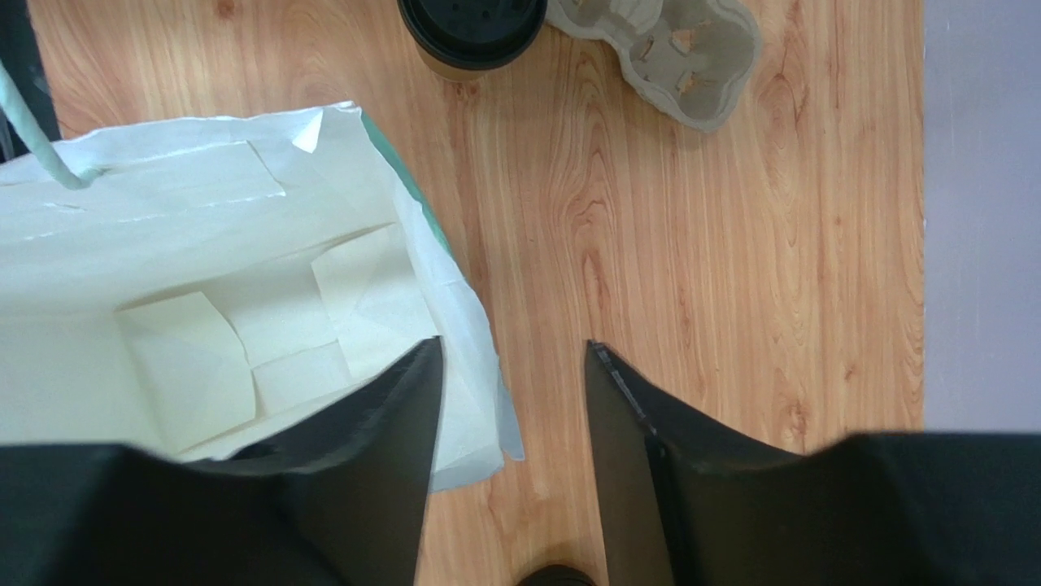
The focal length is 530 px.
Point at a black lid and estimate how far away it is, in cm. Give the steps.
Position in the image: (475, 33)
Edges: (412, 34), (536, 34)
Size in pixels = 536 - 412 = 124 px
True size ≈ 7.2 cm
Distance from the camera = focal length · true size / size in pixels = 530 · 7.2 / 124 = 30.8 cm
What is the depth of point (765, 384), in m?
0.490
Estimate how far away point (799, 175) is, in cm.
47.0
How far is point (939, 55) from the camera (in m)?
0.468
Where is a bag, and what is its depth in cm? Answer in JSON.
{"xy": [225, 282], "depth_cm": 35.1}
